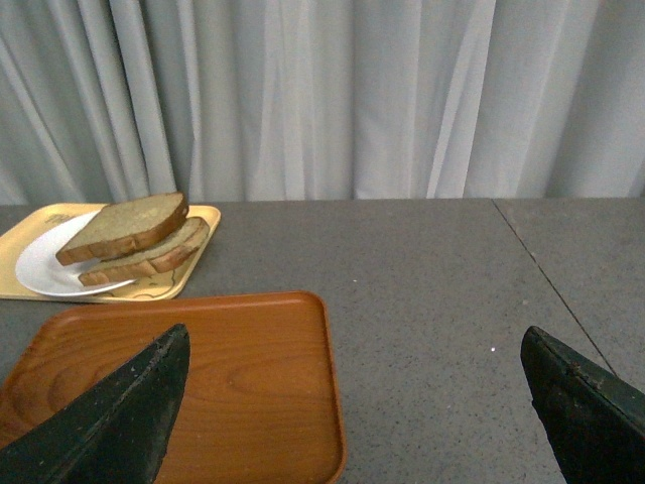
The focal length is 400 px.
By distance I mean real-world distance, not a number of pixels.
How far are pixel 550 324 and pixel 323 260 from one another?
281 mm

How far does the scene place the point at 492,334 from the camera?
430 mm

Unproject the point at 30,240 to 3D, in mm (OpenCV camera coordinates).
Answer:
(-438, -10, 596)

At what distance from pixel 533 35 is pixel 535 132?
0.149m

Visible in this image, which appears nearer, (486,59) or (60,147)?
(486,59)

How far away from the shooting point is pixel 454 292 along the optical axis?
48.6 cm

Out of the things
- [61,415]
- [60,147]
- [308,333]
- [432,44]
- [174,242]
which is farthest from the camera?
[60,147]

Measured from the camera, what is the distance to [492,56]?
0.549m

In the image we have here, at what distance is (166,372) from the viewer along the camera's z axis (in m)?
0.086

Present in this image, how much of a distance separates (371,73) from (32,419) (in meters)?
0.552

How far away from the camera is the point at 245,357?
15.87 inches

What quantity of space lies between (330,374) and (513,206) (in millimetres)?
466

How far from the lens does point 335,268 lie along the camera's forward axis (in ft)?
1.738

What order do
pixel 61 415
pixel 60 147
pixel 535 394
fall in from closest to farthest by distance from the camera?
pixel 61 415, pixel 535 394, pixel 60 147

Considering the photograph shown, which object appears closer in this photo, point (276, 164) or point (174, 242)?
point (174, 242)

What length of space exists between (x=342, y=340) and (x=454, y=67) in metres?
0.396

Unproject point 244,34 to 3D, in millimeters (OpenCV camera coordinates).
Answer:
(-106, -287, 540)

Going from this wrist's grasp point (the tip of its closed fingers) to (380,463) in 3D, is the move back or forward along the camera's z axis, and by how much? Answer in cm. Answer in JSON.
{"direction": "forward", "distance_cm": 21.6}

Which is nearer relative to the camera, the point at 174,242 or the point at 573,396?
the point at 573,396

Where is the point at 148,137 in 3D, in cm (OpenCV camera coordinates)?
(-27.3, -17.1, 62.6)

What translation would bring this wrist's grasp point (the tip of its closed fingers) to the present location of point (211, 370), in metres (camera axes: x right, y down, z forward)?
(-0.117, 0.098, 0.291)

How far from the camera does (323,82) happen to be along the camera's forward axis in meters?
0.599

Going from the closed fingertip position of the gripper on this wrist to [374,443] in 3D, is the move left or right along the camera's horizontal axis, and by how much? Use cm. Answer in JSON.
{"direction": "right", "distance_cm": 3.5}

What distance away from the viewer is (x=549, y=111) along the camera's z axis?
612 millimetres

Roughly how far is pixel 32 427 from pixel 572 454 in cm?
41.6

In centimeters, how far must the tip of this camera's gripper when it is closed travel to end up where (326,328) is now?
33.6

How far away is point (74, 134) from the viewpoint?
0.644 m
